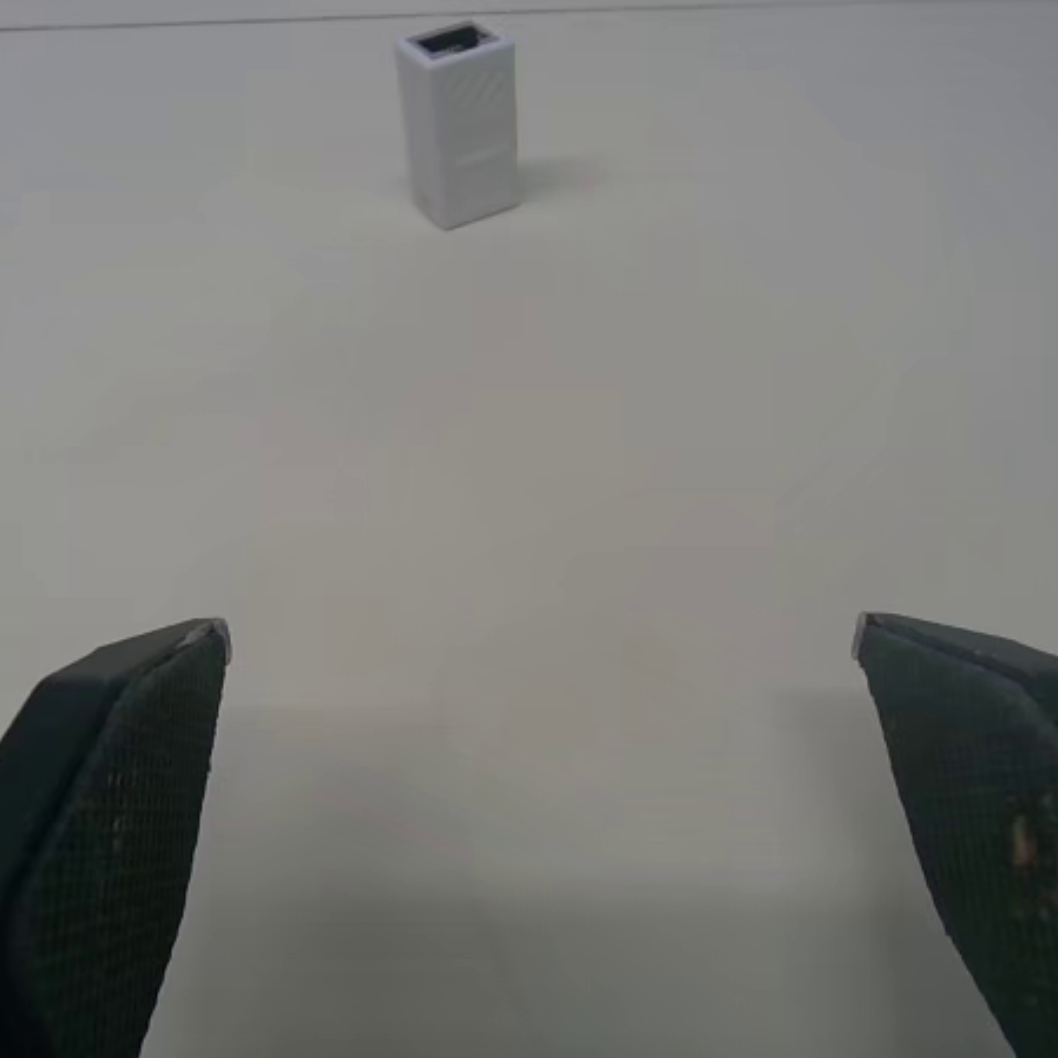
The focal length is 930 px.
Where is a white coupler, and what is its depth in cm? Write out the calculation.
Position in the image: (457, 121)
Endpoints: (405, 131), (515, 119)
Size in pixels = √((515 − 405)² + (131 − 119)²) = 111 px
Physical size ≈ 2.5 cm
Depth = focal length × physical size ÷ size in pixels = 930 × 2.5 ÷ 111 = 20.9 cm
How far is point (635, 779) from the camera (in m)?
0.111
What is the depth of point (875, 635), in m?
0.099
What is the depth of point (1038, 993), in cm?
6.9
